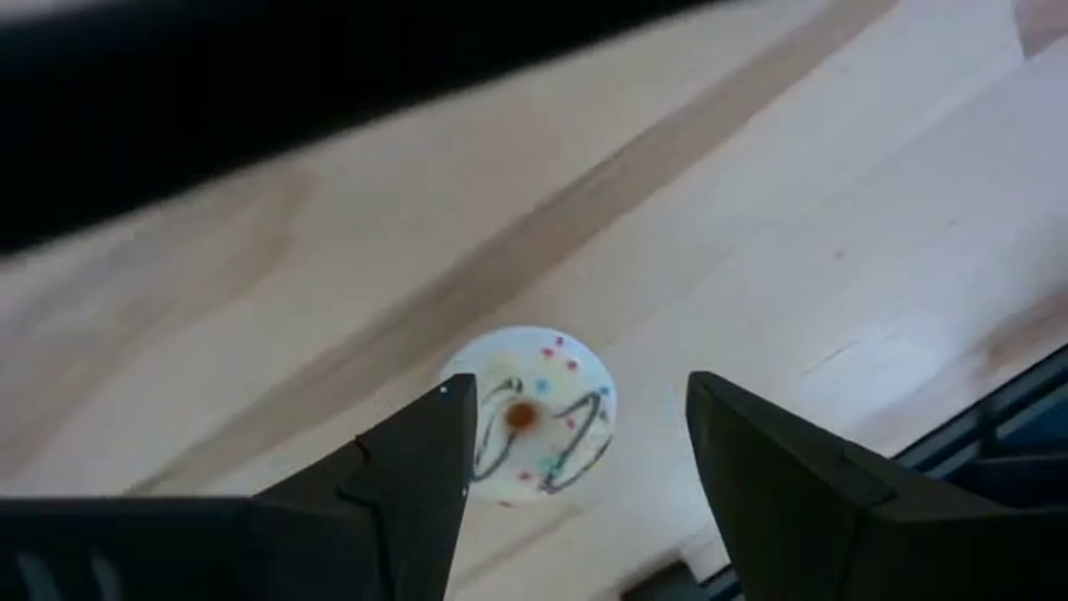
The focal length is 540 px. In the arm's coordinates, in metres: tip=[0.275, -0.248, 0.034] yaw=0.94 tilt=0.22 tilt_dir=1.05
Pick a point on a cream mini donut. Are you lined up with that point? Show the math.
Cream mini donut: pixel (531, 436)
Where the gripper would land: (548, 341)
Gap right in the image ~ -0.006 m
Gap up in the image ~ -0.026 m
Image right, in the arm's axes = (cos(yaw), sin(yaw)) = (cos(0.94), sin(0.94)) = (0.590, 0.808)
Image up, in the arm's axes = (-sin(yaw), cos(yaw)) = (-0.808, 0.590)
Move = gap right * image right + gap up * image up = -0.006 * (0.590, 0.808) + (-0.026) * (-0.808, 0.590) = (0.017, -0.020) m
Goal = tip + move = (0.275, -0.248) + (0.017, -0.020) = (0.292, -0.268) m
Distance to move = sqrt(0.017**2 + (-0.020)**2) = 0.026 m
Lined up (within 0.02 m)? 0.026 >= 0.02, so no
